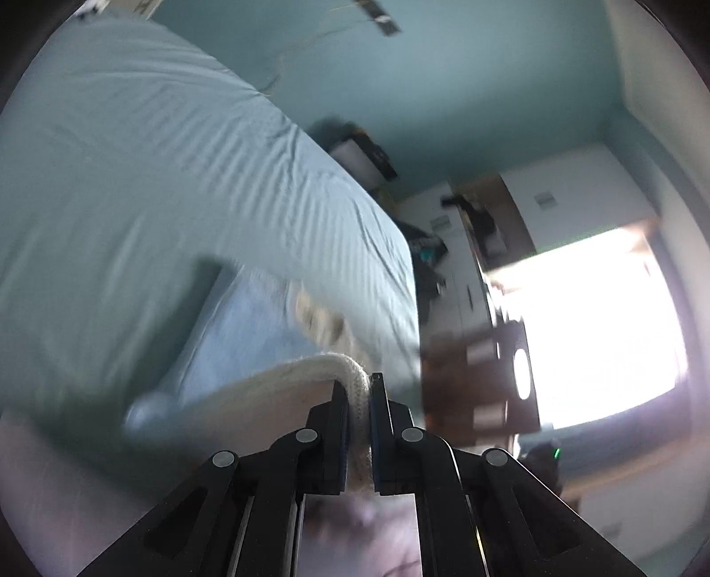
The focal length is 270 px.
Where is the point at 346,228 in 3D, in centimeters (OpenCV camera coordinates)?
(-4.0, -22.8, 77.3)

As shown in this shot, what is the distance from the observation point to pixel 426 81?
1.071 meters

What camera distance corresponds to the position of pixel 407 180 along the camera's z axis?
1.795 meters

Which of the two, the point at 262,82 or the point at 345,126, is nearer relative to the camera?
the point at 262,82

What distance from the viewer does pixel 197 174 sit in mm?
382

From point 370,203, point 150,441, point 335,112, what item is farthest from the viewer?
point 335,112

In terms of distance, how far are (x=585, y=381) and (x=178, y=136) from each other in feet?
7.030

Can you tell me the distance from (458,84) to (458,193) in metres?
0.898

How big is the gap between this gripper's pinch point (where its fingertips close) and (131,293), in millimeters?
332

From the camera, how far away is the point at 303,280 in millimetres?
566

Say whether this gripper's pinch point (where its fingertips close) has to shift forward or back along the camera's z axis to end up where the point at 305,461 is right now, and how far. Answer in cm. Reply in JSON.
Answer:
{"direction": "back", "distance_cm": 5.9}

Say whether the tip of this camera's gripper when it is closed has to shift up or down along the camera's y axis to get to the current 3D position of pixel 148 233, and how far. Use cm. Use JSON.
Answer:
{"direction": "up", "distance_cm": 14.1}

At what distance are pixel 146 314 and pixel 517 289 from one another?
1954 millimetres

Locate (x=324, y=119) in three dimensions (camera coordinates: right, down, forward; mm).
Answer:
(-207, -1091, 1307)

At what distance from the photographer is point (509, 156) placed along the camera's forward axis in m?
1.513

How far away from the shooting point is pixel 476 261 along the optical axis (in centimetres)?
153.8

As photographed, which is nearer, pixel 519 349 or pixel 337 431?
pixel 337 431

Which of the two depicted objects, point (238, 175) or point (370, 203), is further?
point (370, 203)

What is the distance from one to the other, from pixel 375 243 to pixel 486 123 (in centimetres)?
124.5

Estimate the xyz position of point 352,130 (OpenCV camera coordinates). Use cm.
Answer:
(-4.9, -106.0, 140.0)

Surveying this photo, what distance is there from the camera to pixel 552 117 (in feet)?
3.719

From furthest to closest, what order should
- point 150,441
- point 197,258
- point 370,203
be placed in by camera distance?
1. point 370,203
2. point 197,258
3. point 150,441

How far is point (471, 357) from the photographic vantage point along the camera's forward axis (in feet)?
3.161

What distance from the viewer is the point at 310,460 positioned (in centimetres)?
7.3

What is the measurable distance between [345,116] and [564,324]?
6.164 ft

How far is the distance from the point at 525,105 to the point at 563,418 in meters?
1.975

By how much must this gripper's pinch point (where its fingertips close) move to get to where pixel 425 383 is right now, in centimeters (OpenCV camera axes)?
(25.3, 26.1, 87.6)
